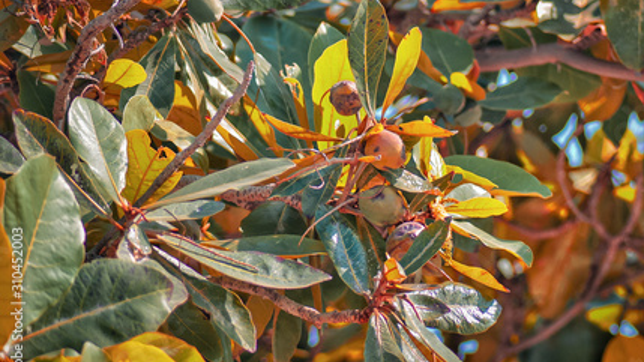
i wonder if the unripe green fruit at (382, 206) is wider than 10 millimeters
Answer:
yes
Camera-to-orange leaf at (404, 65) range? Report lengths in mm.
Answer:
596 millimeters
The green leaf at (249, 265) — real length? Report lengths in mm.
Answer:
93 millimeters
What's the camera's distance to the yellow leaf at (322, 86)? Report lengths in mm.
Answer:
629 millimeters
